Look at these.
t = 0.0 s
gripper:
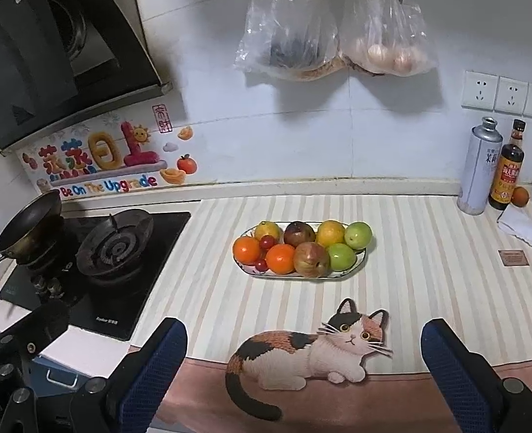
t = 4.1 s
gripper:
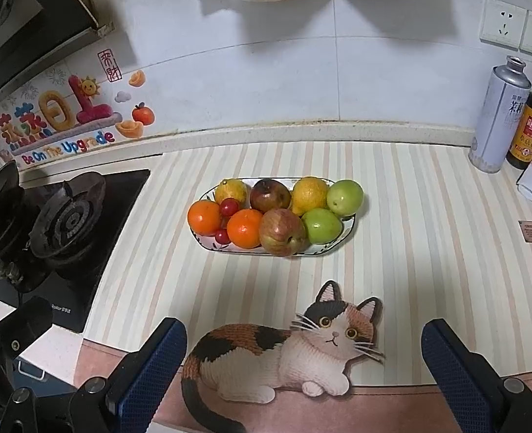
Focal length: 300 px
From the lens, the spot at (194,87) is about 22.8 in away.
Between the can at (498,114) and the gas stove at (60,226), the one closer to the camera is the can.
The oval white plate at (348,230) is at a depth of 17.4 in.
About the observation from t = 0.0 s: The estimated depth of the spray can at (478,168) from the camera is 21.9 in.
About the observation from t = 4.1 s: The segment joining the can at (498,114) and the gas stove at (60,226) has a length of 37.4 in.
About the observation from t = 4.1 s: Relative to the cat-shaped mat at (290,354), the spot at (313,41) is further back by 3.7 in.
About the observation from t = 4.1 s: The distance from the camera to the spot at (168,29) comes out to 18.6 in.
